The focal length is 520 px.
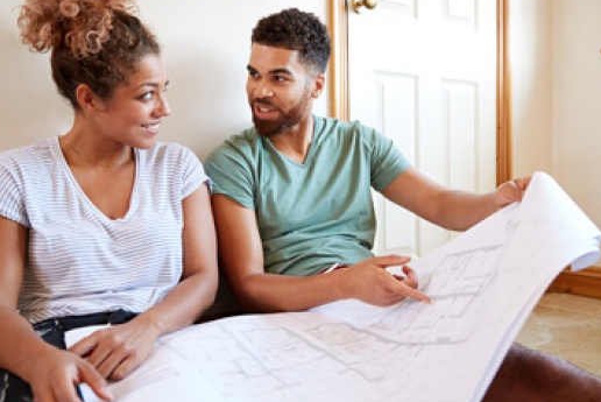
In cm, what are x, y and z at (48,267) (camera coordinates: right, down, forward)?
(-39, 10, 82)

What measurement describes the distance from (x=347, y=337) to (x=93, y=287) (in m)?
0.41

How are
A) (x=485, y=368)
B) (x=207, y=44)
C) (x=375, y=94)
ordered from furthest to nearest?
(x=375, y=94), (x=207, y=44), (x=485, y=368)

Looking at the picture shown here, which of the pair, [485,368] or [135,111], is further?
[135,111]

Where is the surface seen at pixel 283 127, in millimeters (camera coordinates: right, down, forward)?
(-37, -162, 1154)

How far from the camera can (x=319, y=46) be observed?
1.20 m

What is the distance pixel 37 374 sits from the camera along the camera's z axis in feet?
1.93

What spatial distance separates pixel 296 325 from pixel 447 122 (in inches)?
44.0

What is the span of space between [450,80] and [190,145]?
0.93m

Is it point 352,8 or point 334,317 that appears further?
point 352,8

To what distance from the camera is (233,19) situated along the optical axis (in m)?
1.26

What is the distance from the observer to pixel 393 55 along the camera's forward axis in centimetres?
156

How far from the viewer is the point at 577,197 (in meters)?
1.94

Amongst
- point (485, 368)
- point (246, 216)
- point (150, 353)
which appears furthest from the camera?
point (246, 216)

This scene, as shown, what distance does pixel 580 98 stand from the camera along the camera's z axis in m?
1.93

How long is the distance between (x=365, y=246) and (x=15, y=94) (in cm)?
79

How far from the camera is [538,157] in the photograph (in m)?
1.97

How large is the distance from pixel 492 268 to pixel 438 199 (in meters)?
0.52

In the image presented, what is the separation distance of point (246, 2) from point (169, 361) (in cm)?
92

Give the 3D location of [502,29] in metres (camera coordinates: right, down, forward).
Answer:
(0.72, -0.61, 1.83)

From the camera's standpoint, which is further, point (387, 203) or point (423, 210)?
point (387, 203)

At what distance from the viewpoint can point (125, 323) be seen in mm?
762

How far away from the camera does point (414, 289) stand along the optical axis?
0.76 m
